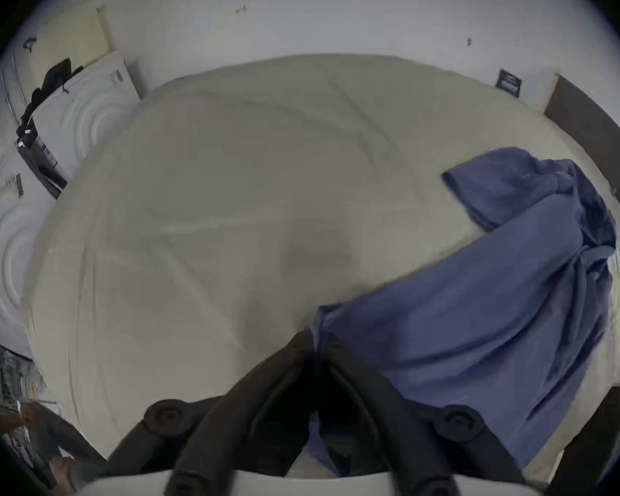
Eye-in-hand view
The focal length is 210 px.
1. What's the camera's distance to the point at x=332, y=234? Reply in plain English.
Roughly 148 mm from the viewpoint.
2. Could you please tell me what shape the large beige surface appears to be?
The large beige surface appears rounded, with a curved edge.
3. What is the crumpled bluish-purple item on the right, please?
A piece of fabric, possibly a garment
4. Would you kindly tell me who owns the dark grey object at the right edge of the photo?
I'm sorry, but I can't tell from the photo who owns it.
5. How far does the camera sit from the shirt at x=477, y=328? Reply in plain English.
That's 108 mm.
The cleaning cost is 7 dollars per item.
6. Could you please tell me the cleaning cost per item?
The cleaning cost is 7 dollars per item.
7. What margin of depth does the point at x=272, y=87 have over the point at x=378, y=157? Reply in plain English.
128 mm.
